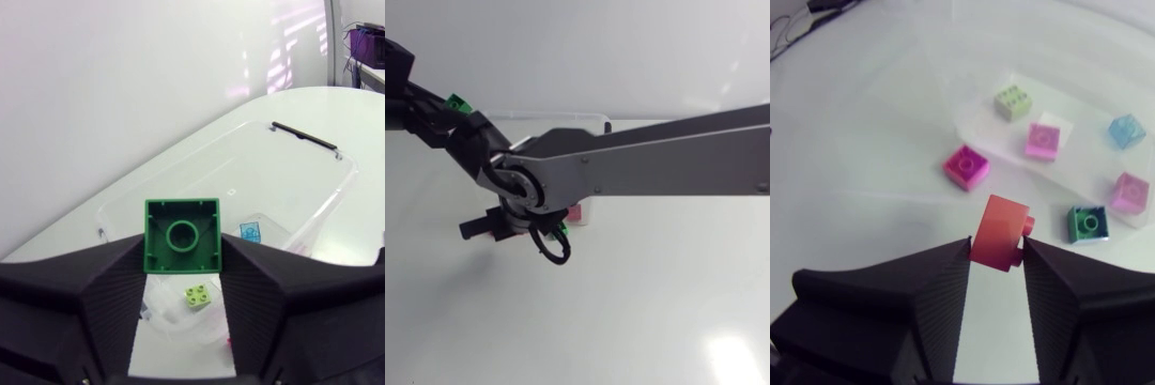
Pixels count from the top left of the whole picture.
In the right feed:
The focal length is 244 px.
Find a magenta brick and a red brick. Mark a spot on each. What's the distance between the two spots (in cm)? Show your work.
Magenta brick: pixel (965, 167), depth ~ 23.0 cm
Red brick: pixel (1001, 232), depth ~ 11.1 cm
Gap across the image ~ 5.0 cm
Depth gap = 23.0 - 11.1 = 11.9 cm
Straight-line distance = sqrt(gap across the image**2 + depth gap**2) = sqrt(5.0**2 + 11.9**2) = 12.9 cm
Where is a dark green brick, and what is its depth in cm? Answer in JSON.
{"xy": [1087, 223], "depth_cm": 20.6}
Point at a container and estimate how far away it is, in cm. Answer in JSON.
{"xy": [1154, 161], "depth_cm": 25.5}
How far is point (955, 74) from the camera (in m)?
0.312
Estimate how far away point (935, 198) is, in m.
0.231
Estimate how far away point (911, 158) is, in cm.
25.1
